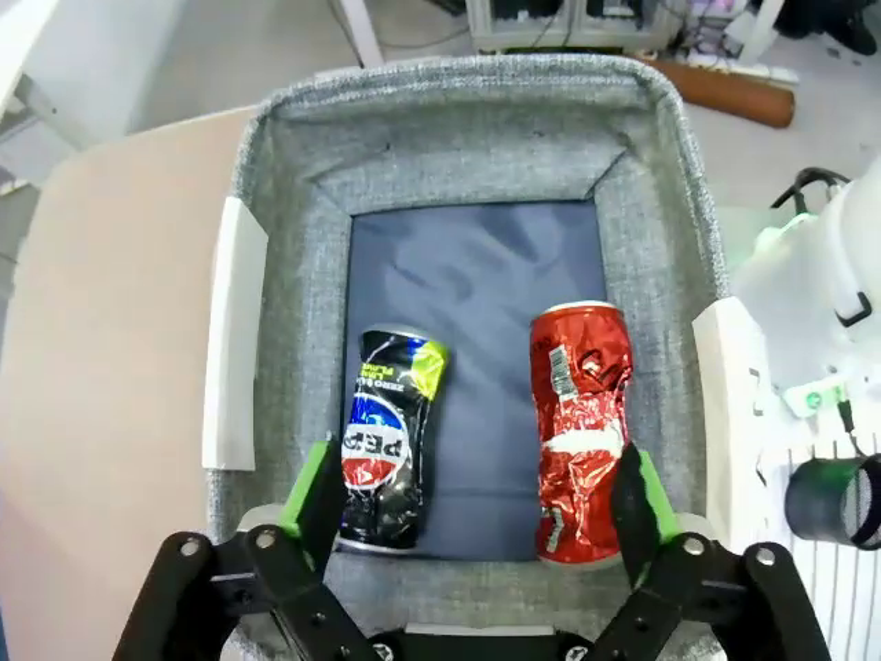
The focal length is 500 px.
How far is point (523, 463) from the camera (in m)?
0.271
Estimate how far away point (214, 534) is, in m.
0.186
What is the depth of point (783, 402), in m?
0.383
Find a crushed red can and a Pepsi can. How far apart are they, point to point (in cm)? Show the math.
Crushed red can: pixel (578, 428), depth ≈ 22.8 cm
Pepsi can: pixel (388, 435), depth ≈ 24.3 cm
Difference across the image ≈ 9.1 cm
Depth difference = 24.3 − 22.8 = 1.5 cm
Straight-line distance = √(difference across the image² + depth difference²) = √(9.1² + 1.5²) = 9.2 cm
